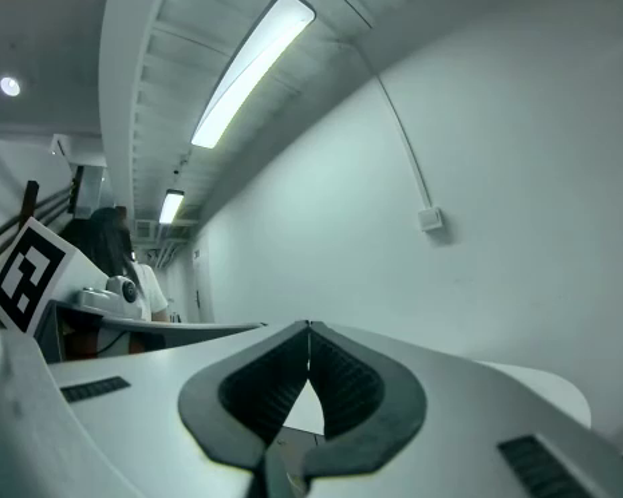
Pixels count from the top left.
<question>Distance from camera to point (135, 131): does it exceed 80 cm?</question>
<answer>yes</answer>
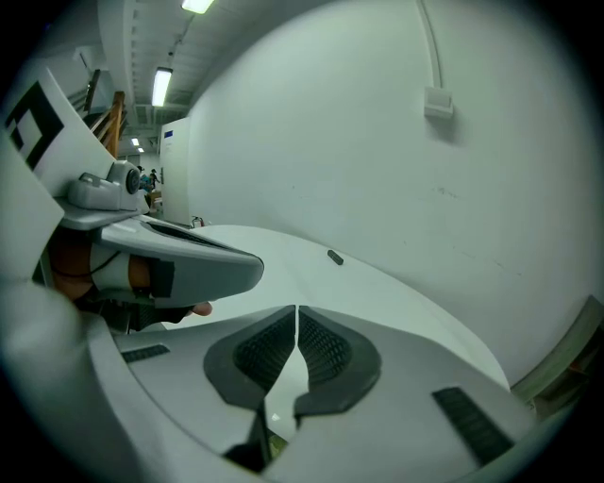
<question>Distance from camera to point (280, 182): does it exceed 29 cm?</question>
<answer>yes</answer>
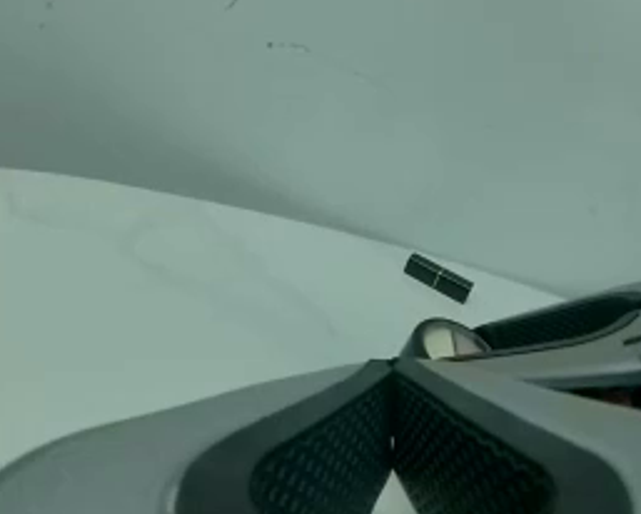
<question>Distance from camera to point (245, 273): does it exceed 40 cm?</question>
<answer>no</answer>
